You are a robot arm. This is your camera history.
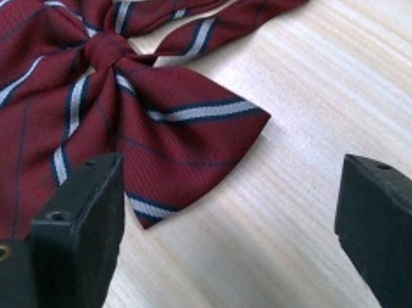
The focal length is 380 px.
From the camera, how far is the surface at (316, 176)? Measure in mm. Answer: The surface at (316, 176) lies at roughly 138 mm from the camera.
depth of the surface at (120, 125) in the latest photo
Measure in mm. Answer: Along the camera's viewing axis, the surface at (120, 125) in the latest photo is 139 mm out.
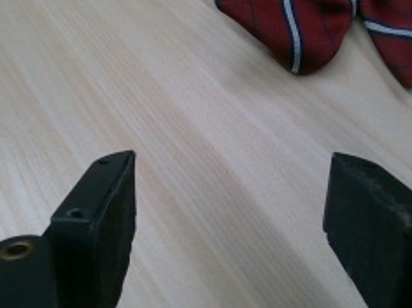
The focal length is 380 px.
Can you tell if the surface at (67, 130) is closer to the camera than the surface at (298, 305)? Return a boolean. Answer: false
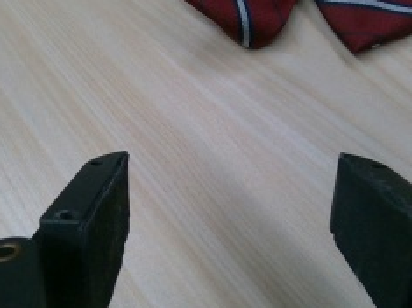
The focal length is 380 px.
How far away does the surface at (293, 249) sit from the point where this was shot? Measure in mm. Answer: The surface at (293, 249) sits 161 mm from the camera.
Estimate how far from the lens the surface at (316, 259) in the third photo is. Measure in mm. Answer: The camera is separated from the surface at (316, 259) in the third photo by 159 mm.
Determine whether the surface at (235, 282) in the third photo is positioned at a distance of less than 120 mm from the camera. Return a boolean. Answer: false
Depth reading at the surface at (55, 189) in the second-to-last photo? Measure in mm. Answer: Relative to the camera, the surface at (55, 189) in the second-to-last photo sits at a depth of 187 mm.
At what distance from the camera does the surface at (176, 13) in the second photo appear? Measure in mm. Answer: The camera's distance to the surface at (176, 13) in the second photo comes out to 223 mm.
